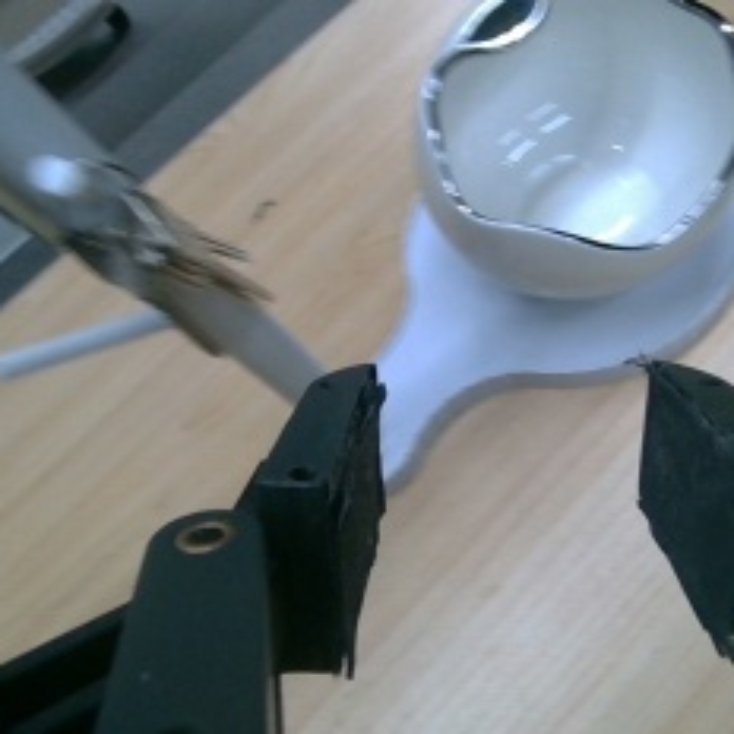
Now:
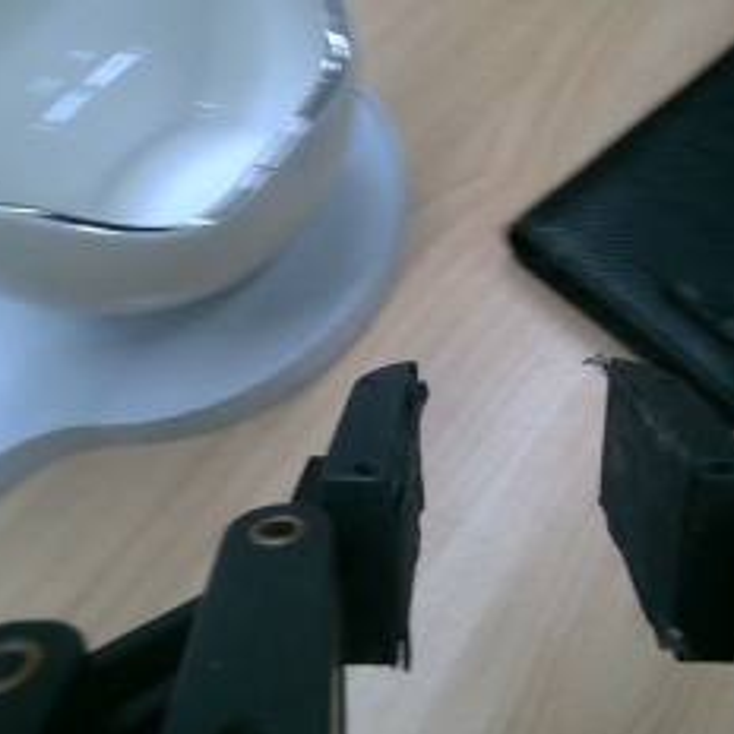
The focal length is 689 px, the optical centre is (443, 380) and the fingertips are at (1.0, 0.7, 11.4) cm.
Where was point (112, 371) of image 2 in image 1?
[538, 337]
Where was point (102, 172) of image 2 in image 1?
[530, 191]
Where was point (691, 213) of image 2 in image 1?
out of view
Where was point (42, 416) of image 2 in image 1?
[496, 362]
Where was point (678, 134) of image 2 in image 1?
out of view
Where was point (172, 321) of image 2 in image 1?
[583, 304]
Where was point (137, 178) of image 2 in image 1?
[554, 197]
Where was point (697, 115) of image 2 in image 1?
out of view
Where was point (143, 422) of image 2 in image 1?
[567, 373]
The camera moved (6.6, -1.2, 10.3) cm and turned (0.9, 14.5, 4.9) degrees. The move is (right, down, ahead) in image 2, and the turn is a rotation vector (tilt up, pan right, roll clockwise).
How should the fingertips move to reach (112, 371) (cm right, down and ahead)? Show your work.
In image 1: (538, 337)
Lens distortion: small
Corrected for the turn = (538, 337) rotated by (-0.9, -14.5, -4.9) degrees = (359, 348)
Parallax in x = 359 - 112 = 247 px
Pixels from centre = 359 - 443 = -84 px
Depth = (focal length · move right - pixels from centre · move ahead) / parallax = (689 · 6.6 - (-84) · 10.3) / 247 = (4547.4 - (-865.2)) / 247 = 5412.6 / 247 = 21.9 cm
Right of the camera = (x - centre x) · depth / focal length = (112 - 443) · 21.9 / 689 = -10.5 cm
Down from the camera = (y - centre y) · depth / focal length = (371 - 380) · 21.9 / 689 = -0.3 cm
Offset = (right, down, depth) - fingertips = (-10.5, -0.3, 21.9) - (1.0, 0.7, 11.4) = (-11.5, -1.0, 10.5) cm
Would the fingertips close on that exact spot? no
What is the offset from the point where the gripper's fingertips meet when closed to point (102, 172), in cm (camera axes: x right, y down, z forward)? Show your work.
In image 1: (530, 191)
Lens distortion: small
Corrected for the turn = (530, 191) rotated by (-0.9, -14.5, -4.9) degrees = (339, 203)
Parallax in x = 339 - 102 = 237 px
Pixels from centre = 339 - 443 = -104 px
Depth = (focal length · move right - pixels from centre · move ahead) / parallax = (689 · 6.6 - (-104) · 10.3) / 237 = (4547.4 - (-1071.2)) / 237 = 5618.6 / 237 = 23.7 cm
Right of the camera = (x - centre x) · depth / focal length = (102 - 443) · 23.7 / 689 = -11.7 cm
Down from the camera = (y - centre y) · depth / focal length = (172 - 380) · 23.7 / 689 = -7.2 cm
Offset = (right, down, depth) - fingertips = (-11.7, -7.2, 23.7) - (1.0, 0.7, 11.4) = (-12.7, -7.9, 12.3) cm
Would the fingertips close on that exact spot? no
